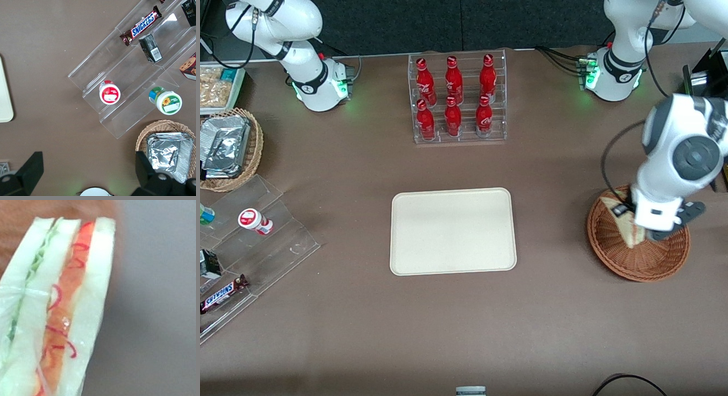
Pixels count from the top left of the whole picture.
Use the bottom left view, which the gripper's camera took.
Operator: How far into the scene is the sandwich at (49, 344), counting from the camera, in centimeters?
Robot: Estimated at 14 cm.
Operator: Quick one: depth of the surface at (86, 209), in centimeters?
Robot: 34 cm from the camera.
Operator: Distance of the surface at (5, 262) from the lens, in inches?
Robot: I'd say 15 in.
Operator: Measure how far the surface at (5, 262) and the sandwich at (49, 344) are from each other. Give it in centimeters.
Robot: Looks like 25 cm.
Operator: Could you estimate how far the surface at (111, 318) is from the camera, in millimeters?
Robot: I'd estimate 395 mm.
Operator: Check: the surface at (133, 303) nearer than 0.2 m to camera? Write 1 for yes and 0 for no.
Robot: 0
